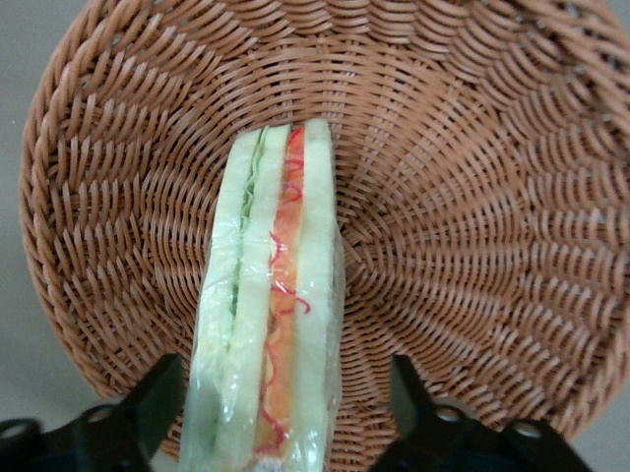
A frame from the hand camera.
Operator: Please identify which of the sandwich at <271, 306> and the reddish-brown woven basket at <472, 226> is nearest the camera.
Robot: The sandwich.
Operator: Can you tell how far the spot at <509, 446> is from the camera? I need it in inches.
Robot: 3.7in.
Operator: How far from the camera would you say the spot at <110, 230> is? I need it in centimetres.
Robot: 21.1cm.
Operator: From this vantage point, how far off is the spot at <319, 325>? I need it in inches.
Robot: 5.5in.
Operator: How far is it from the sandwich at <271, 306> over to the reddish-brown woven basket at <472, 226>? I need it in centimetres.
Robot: 11.8cm.
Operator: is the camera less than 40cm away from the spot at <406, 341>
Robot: Yes.
